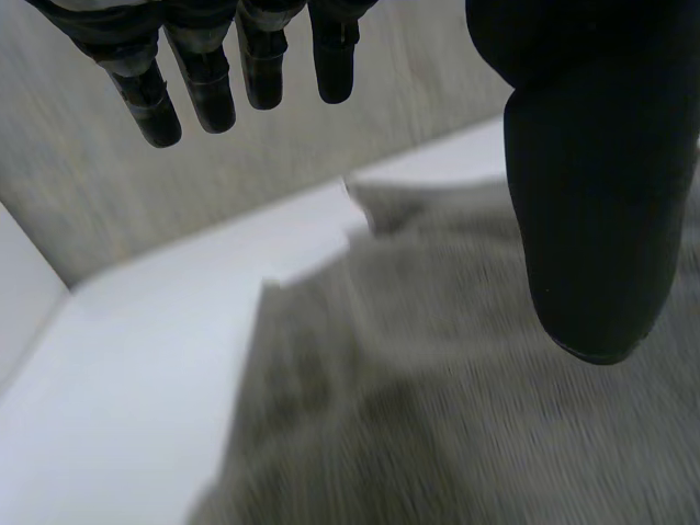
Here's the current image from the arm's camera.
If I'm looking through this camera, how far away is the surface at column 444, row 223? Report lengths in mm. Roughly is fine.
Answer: Approximately 366 mm.
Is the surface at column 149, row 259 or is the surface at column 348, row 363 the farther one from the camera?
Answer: The surface at column 149, row 259.
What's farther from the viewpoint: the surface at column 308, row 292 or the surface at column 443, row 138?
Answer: The surface at column 443, row 138.
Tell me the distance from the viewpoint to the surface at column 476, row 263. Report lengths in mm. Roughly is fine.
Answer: Approximately 329 mm.
